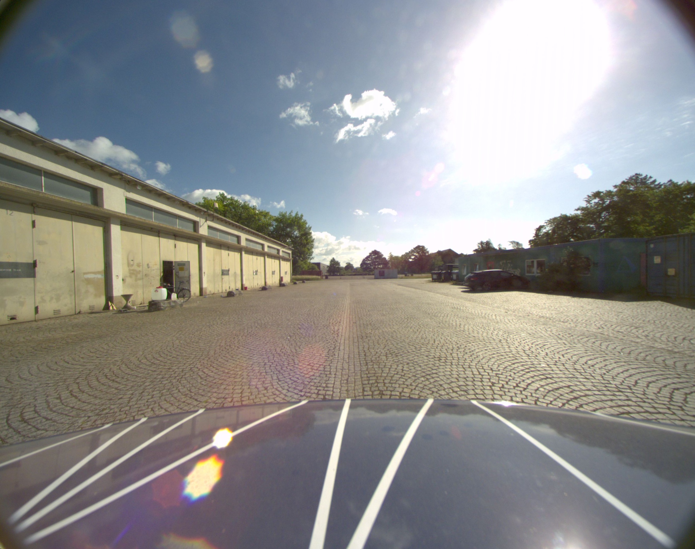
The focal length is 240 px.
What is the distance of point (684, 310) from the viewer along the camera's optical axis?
9010 millimetres

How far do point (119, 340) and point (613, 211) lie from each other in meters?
50.9

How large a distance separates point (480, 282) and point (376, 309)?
983 cm

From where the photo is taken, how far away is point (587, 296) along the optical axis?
14.3m

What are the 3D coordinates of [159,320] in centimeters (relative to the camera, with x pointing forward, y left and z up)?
(840, 653, -150)

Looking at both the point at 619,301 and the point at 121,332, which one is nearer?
the point at 121,332

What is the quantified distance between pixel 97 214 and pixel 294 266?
33332 millimetres

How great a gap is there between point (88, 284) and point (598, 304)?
2108 centimetres

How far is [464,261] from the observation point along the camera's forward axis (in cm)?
2794

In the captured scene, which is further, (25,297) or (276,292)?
(276,292)

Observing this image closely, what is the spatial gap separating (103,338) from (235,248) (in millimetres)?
15320

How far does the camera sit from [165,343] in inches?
226

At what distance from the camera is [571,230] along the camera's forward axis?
3754 cm

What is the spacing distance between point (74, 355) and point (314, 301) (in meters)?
10.00

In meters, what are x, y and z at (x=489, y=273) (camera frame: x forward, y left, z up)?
(23.27, -13.38, 0.39)

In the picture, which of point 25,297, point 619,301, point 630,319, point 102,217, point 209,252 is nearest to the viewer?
point 25,297

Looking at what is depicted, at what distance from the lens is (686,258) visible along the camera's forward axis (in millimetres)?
9738

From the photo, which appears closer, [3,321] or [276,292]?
[3,321]

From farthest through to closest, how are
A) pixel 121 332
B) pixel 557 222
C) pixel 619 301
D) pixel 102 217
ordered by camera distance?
1. pixel 557 222
2. pixel 619 301
3. pixel 102 217
4. pixel 121 332

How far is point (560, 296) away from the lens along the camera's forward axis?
569 inches

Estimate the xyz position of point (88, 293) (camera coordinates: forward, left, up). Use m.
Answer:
(9.05, 9.66, -0.60)

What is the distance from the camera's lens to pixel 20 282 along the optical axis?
284 inches

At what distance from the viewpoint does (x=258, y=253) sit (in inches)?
1017
